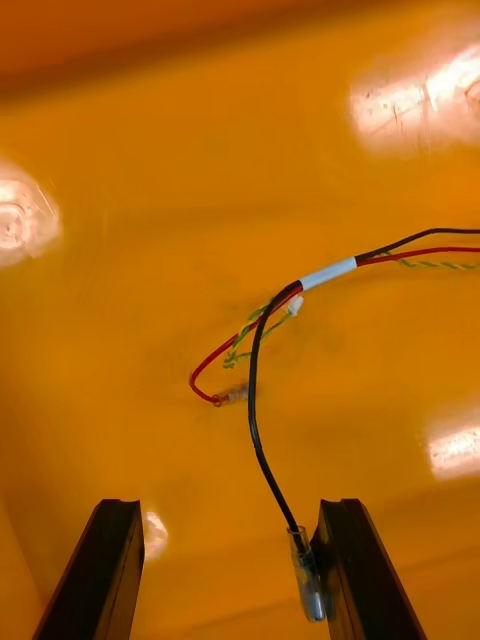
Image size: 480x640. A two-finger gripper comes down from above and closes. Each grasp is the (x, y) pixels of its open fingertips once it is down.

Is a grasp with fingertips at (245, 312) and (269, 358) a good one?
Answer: No

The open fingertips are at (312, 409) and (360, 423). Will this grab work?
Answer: No

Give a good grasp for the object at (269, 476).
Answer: [[232, 327], [282, 343]]

